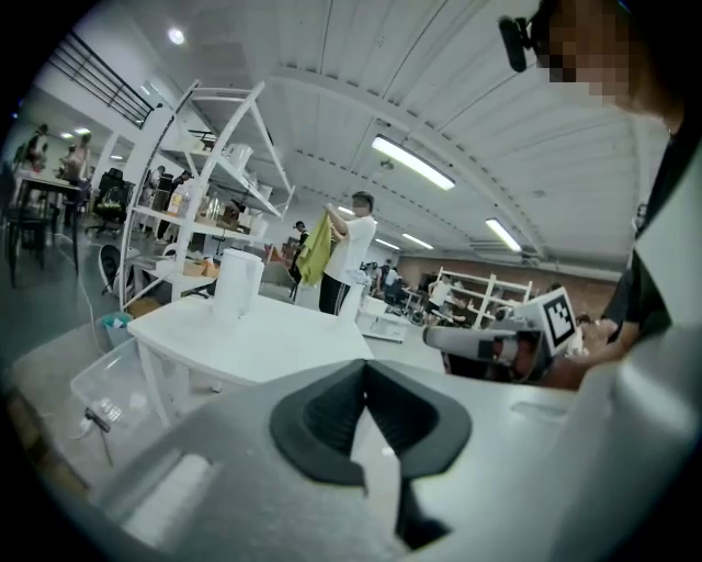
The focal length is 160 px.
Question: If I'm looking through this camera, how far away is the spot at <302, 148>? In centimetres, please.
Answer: 262.2 cm

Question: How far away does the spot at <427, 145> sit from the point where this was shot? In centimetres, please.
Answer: 151.5 cm

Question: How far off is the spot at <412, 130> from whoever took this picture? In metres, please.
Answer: 1.359 m

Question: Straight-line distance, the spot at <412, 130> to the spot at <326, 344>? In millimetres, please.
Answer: 2097 mm

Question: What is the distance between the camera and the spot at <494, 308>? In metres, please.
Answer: 3.546 m

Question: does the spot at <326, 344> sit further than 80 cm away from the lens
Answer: no

